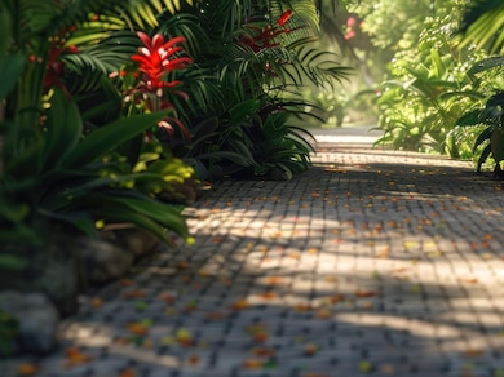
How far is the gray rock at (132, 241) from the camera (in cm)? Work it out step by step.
Opposite edges: (108, 225), (151, 251)
Actual span ≈ 30.2 cm
Span in pixels = √((151 - 108)² + (251 - 225)²) = 50 px
Focal length ≈ 1040 px
Distance from the camera = focal length · actual span / span in pixels = 1040 · 30.2 / 50 = 628.2 cm
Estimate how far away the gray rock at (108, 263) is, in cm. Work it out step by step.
Opposite edges: (79, 260), (133, 260)
Actual span ≈ 30.0 cm
Span in pixels = 133 - 79 = 54 px
Distance from the camera = focal length · actual span / span in pixels = 1040 · 30.0 / 54 = 577.8 cm
